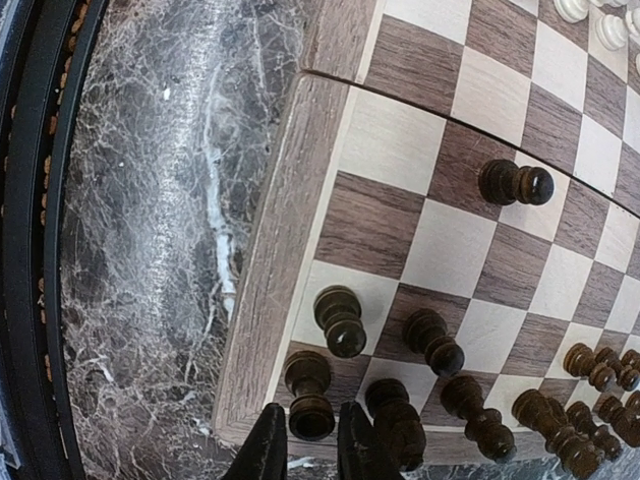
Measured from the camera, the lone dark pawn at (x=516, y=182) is 93 mm away.
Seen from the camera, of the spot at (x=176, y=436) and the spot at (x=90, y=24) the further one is the spot at (x=176, y=436).
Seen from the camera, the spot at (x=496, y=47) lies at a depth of 103 mm.
